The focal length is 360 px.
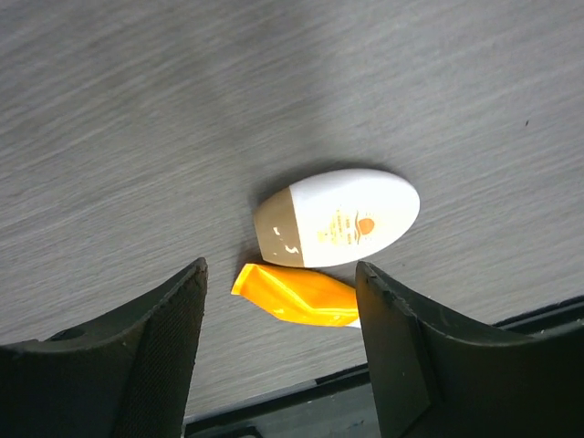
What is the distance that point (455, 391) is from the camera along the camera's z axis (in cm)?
6.5

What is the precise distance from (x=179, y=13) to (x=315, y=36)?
0.064m

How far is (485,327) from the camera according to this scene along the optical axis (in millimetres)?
80

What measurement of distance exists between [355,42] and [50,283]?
24.1 centimetres

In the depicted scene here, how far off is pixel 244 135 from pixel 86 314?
0.176 metres

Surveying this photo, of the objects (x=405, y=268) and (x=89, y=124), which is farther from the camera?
(x=405, y=268)

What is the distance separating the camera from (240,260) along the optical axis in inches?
9.54

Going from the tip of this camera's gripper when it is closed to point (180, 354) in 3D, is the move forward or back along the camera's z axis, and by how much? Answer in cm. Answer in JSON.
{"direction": "back", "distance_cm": 4.2}

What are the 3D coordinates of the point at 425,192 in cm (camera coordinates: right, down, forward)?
(8.5, -1.8, 22.8)

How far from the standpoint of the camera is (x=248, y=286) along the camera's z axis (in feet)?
0.791

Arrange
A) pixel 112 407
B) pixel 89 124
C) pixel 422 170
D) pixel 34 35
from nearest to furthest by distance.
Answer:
pixel 112 407
pixel 34 35
pixel 89 124
pixel 422 170

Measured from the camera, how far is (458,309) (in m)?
0.290

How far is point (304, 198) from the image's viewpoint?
0.198 meters

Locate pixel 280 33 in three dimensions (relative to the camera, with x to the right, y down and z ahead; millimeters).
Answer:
(-6, -91, 172)

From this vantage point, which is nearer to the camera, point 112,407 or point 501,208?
point 112,407

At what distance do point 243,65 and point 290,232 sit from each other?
0.091 metres

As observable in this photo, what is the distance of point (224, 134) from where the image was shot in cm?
19.6

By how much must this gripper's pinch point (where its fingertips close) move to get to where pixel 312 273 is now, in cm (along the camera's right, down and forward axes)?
(1.7, 1.7, 9.4)

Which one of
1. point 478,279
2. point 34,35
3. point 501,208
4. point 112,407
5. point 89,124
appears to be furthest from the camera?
point 478,279

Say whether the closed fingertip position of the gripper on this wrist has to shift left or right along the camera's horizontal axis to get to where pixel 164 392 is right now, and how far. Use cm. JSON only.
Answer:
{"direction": "left", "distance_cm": 3.1}

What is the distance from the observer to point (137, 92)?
180 millimetres

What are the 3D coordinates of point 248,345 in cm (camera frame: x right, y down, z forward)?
(-3.6, 10.0, 28.9)

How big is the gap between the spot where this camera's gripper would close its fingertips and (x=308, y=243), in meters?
0.060

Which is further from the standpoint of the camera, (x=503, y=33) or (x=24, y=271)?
(x=24, y=271)

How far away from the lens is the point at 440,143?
0.211 m

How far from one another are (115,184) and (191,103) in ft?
0.218

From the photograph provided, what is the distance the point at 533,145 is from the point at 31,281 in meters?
0.332
